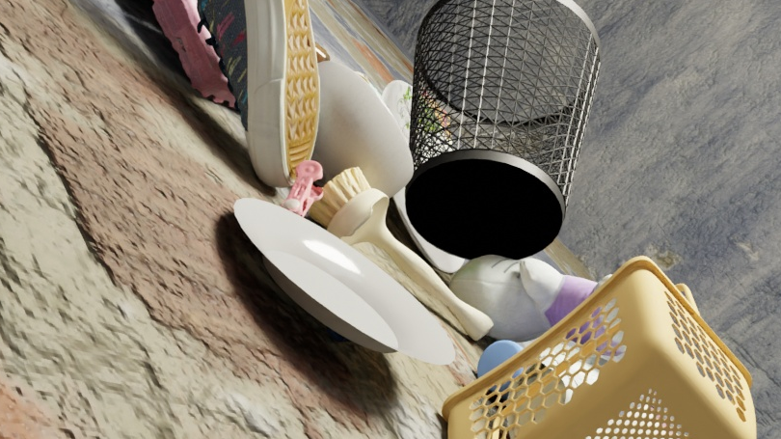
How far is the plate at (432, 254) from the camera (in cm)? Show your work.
Edge pixels: (389, 82), (449, 276)
True size parallel to the image plane ≈ 23.6 cm
Size in the image = √((449 - 389)² + (276 - 82)²) = 203 px
Focal length ≈ 880 px
Depth = focal length × true size / size in the image = 880 × 23.6 / 203 = 102.3 cm
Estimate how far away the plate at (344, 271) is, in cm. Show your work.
Edge pixels: (233, 204), (447, 365)
True size parallel to the image plane ≈ 17.5 cm
Size in the image = √((447 - 233)² + (365 - 204)²) = 268 px
Depth = focal length × true size / size in the image = 880 × 17.5 / 268 = 57.5 cm
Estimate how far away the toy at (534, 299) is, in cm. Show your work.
Edge pixels: (449, 285), (598, 285)
True size parallel to the image plane ≈ 15.3 cm
Size in the image = 598 - 449 = 149 px
Depth = focal length × true size / size in the image = 880 × 15.3 / 149 = 90.4 cm
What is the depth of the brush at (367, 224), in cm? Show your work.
Edge pixels: (325, 184), (480, 339)
True size parallel to the image plane ≈ 19.5 cm
Size in the image = √((480 - 325)² + (339 - 184)²) = 219 px
Depth = focal length × true size / size in the image = 880 × 19.5 / 219 = 78.4 cm
